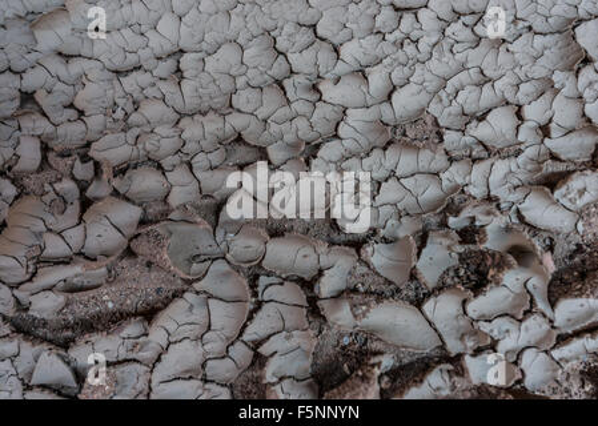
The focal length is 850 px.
The camera's distance to the curled mud flake at pixel 400,326 comes out to 76 cm.
